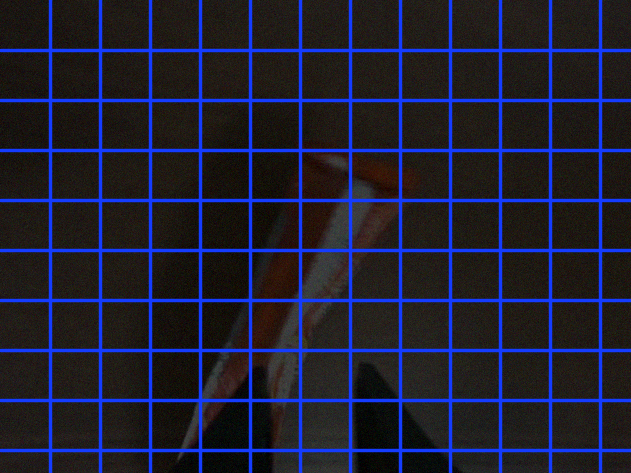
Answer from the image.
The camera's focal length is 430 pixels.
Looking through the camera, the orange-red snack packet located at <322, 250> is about 194 millimeters away.
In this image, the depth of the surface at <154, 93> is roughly 198 millimeters.
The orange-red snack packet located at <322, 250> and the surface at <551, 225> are 174 millimeters apart.
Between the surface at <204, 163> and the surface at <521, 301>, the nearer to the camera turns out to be the surface at <204, 163>.
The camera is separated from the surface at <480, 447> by 239 millimeters.
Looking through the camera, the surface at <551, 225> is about 278 millimeters away.
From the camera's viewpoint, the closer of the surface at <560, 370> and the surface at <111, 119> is the surface at <111, 119>.
